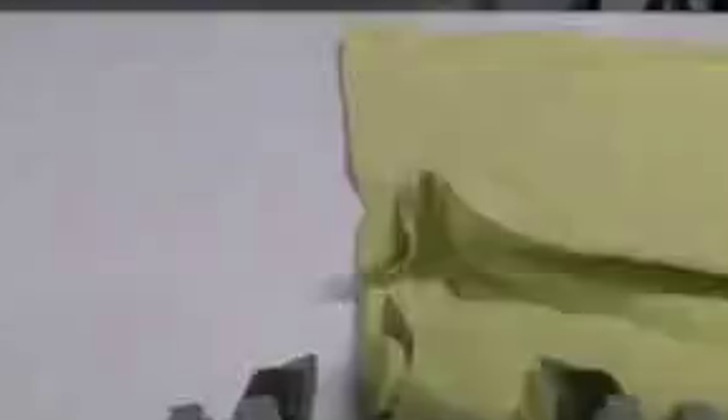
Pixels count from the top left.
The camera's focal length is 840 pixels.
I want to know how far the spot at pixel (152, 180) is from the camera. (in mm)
334
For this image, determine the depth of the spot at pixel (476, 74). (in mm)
430
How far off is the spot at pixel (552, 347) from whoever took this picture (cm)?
24.9
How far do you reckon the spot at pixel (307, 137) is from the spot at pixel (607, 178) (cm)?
13.0
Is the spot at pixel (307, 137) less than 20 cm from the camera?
no
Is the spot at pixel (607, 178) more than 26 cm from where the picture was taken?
yes
